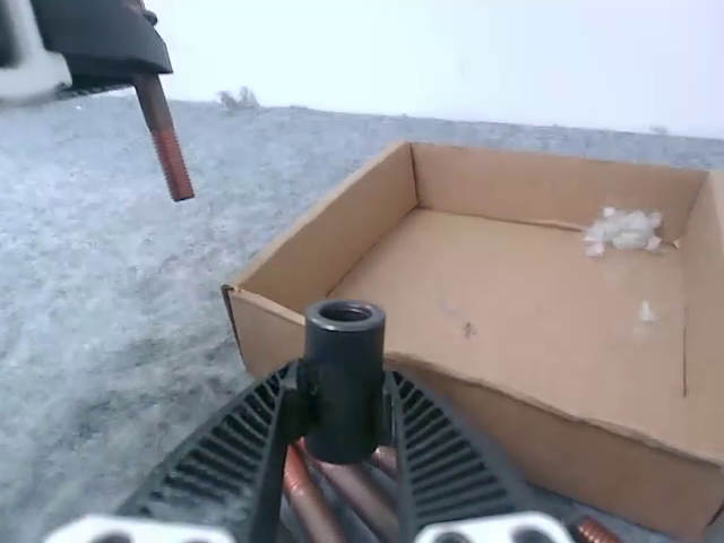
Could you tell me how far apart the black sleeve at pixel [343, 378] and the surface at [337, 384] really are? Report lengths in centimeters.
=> Roughly 0.2 cm in a straight line.
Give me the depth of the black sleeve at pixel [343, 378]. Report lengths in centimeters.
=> Close to 11.2 cm.
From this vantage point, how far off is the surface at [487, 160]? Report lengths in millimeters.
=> Around 267 mm.
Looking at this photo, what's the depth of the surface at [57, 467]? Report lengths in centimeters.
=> About 17.1 cm.
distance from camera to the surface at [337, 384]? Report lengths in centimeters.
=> 11.2 cm, roughly.
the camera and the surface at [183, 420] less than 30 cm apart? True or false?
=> True.
